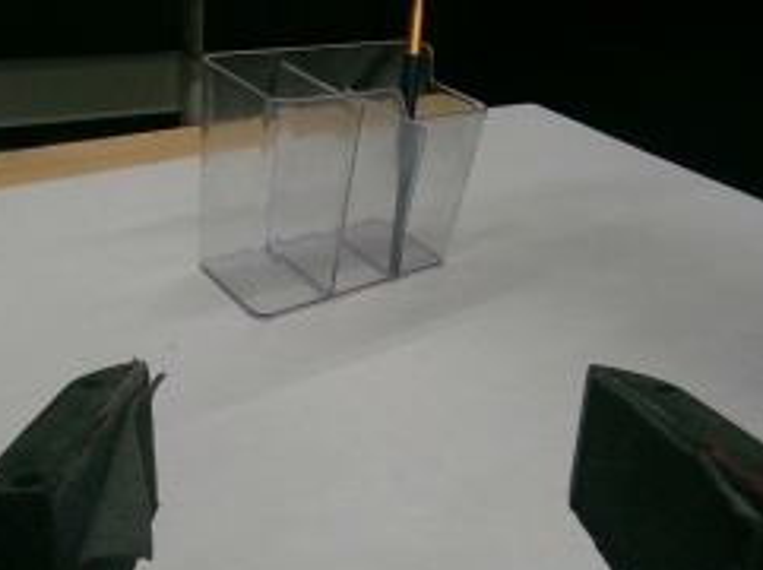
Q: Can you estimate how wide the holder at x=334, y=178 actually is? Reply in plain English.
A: The width of the holder at x=334, y=178 is 0.132 m.
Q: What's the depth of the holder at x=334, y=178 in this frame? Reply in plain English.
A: By my estimate, the holder at x=334, y=178 is 0.296 m from the camera.
